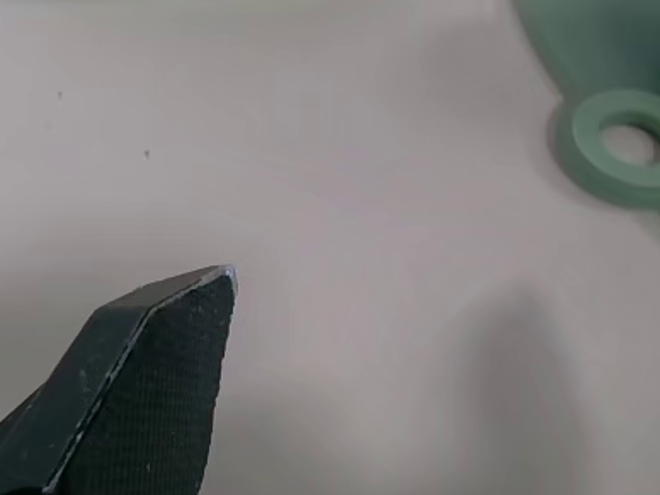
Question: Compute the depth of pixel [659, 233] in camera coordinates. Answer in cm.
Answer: approx. 15.3 cm

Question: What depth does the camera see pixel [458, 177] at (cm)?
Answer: approx. 16.7 cm

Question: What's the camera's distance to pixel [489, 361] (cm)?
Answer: approx. 13.7 cm

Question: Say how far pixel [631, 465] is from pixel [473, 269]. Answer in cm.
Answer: approx. 5.2 cm

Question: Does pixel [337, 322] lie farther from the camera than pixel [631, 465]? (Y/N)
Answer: Y

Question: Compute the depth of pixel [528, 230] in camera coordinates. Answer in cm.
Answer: approx. 15.7 cm

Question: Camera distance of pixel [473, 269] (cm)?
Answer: approx. 15.1 cm

